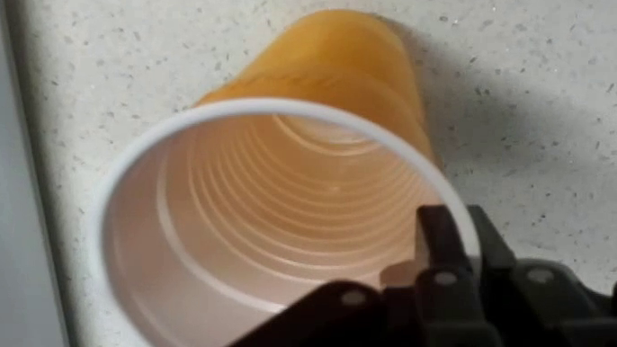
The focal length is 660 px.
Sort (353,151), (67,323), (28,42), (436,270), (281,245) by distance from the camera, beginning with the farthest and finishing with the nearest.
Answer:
(67,323), (28,42), (353,151), (281,245), (436,270)

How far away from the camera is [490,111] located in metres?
0.27

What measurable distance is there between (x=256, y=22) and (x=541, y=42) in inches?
4.32

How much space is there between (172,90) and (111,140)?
3.9cm

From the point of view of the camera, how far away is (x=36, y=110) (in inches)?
11.14

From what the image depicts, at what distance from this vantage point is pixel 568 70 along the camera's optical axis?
0.830ft

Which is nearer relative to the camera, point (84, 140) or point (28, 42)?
point (28, 42)

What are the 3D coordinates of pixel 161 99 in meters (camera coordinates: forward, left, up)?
(0.275, 0.061, 0.031)

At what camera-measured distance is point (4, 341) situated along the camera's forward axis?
357mm

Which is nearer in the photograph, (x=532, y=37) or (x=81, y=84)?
(x=532, y=37)

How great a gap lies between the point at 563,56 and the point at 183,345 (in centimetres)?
17.7

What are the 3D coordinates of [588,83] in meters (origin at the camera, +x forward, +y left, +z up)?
(0.255, -0.111, 0.036)

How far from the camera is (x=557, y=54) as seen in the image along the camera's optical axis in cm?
25.0

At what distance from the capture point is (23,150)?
10.94 inches

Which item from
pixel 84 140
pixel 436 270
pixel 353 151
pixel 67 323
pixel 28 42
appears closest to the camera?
pixel 436 270

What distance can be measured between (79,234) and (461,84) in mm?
191

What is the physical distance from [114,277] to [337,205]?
8.6 centimetres

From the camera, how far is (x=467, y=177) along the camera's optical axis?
11.15 inches

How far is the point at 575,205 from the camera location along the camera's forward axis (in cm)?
28.6

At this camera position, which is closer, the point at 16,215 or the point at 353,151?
the point at 353,151

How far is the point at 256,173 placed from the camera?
0.22m

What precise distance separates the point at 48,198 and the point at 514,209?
0.699ft

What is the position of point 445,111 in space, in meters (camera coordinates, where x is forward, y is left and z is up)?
(0.267, -0.056, 0.026)
